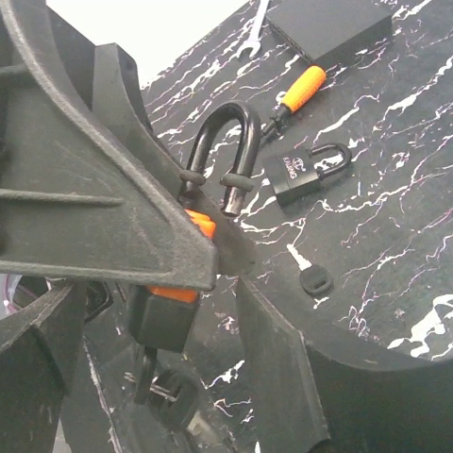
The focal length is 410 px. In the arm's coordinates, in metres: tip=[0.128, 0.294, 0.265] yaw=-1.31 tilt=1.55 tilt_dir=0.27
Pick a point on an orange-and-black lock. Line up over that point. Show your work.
Orange-and-black lock: pixel (164, 307)
Going straight down, the gripper lands at: (145, 279)
Gap right in the image ~ 0.013 m
Gap up in the image ~ -0.020 m
Image right, in the arm's axes = (cos(yaw), sin(yaw)) = (cos(-1.31), sin(-1.31)) = (0.258, -0.966)
Image up, in the arm's axes = (-sin(yaw), cos(yaw)) = (0.966, 0.258)
Move = gap right * image right + gap up * image up = 0.013 * (0.258, -0.966) + (-0.020) * (0.966, 0.258) = (-0.016, -0.018) m
Goal = tip + move = (0.128, 0.294) + (-0.016, -0.018) = (0.112, 0.276) m
Length of the move = sqrt((-0.016)**2 + (-0.018)**2) = 0.024 m
Lined up before the move (within 0.02 m)? 0.024 >= 0.02, so no
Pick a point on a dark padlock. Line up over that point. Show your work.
Dark padlock: pixel (294, 176)
Going straight down, the gripper lands at: (145, 279)
Gap right in the image ~ 0.050 m
Gap up in the image ~ 0.227 m
Image right, in the arm's axes = (cos(yaw), sin(yaw)) = (cos(-1.31), sin(-1.31)) = (0.258, -0.966)
Image up, in the arm's axes = (-sin(yaw), cos(yaw)) = (0.966, 0.258)
Move = gap right * image right + gap up * image up = 0.050 * (0.258, -0.966) + 0.227 * (0.966, 0.258) = (0.232, 0.010) m
Goal = tip + move = (0.128, 0.294) + (0.232, 0.010) = (0.360, 0.304) m
Length of the move = sqrt(0.232**2 + 0.010**2) = 0.232 m
Lined up before the move (within 0.02 m)? 0.232 >= 0.02, so no
